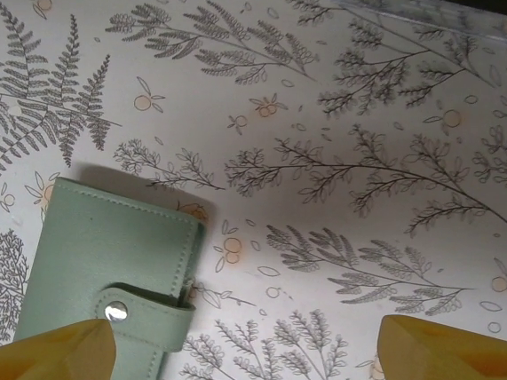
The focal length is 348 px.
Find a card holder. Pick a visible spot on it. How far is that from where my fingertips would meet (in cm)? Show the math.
Where the fingertips would meet: at (246, 333), depth ≈ 9.3 cm
Card holder: at (111, 273), depth ≈ 16.2 cm
Ahead = object depth - fingertip depth = 16.2 - 9.3 = 6.9 cm
Right of the fingertips ≈ -6.2 cm
Down from the fingertips ≈ -0.2 cm
Total distance = √(ahead² + right² + down²) = √(6.9² + (-6.2)² + (-0.2)²) = 9.3 cm
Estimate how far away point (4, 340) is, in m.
0.18
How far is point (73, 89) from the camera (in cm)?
18.0
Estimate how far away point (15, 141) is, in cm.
18.1
